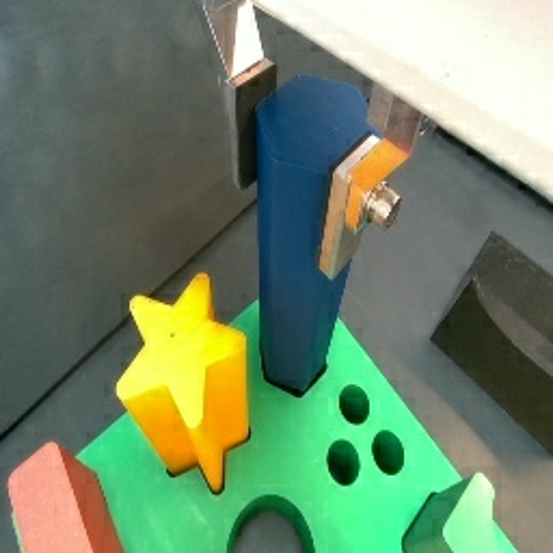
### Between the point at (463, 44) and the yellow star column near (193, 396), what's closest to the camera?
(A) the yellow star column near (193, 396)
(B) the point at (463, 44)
(B) the point at (463, 44)

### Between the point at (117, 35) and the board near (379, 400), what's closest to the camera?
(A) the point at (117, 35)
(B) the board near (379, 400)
(B) the board near (379, 400)

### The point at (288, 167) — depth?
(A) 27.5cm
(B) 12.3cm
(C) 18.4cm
(B) 12.3cm

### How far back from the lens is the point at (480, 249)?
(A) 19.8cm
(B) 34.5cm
(B) 34.5cm

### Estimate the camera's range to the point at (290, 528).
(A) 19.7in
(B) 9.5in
(B) 9.5in

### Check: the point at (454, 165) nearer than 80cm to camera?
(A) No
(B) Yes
(B) Yes

